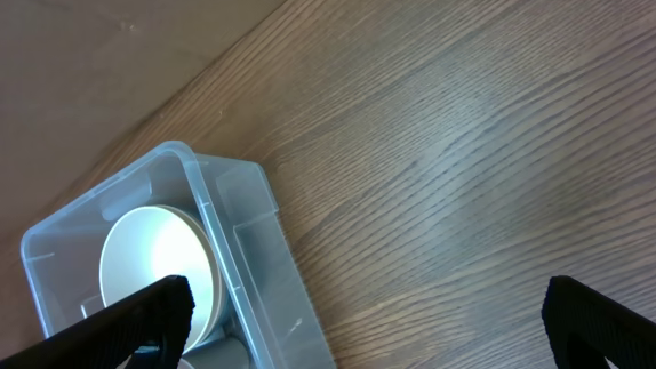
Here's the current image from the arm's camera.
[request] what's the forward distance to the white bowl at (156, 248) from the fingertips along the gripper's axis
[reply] 28.6 cm
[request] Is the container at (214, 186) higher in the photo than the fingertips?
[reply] yes
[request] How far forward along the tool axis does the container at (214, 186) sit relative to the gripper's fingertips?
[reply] 24.5 cm
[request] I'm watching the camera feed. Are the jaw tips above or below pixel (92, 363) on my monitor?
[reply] above
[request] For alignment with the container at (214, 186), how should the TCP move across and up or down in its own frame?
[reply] left by 14.6 cm, down by 10.1 cm
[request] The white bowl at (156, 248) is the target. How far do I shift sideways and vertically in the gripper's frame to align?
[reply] left by 25.0 cm, down by 20.8 cm
